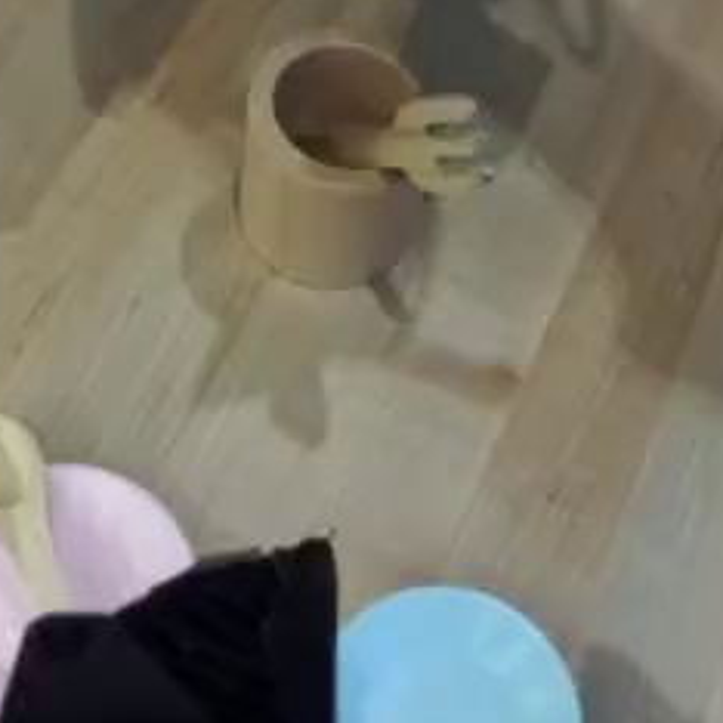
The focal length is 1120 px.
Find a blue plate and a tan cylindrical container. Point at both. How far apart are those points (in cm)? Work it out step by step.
Blue plate: pixel (455, 690), depth ~ 32.9 cm
Tan cylindrical container: pixel (332, 217), depth ~ 33.8 cm
Difference across the image ~ 14.5 cm
Depth difference = 33.8 - 32.9 = 0.9 cm
Straight-line distance = sqrt(difference across the image**2 + depth difference**2) = sqrt(14.5**2 + 0.9**2) = 14.5 cm
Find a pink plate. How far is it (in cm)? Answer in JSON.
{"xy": [118, 539], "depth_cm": 32.9}
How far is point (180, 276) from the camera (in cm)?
37.0
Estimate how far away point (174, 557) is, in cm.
32.6
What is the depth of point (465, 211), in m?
0.39
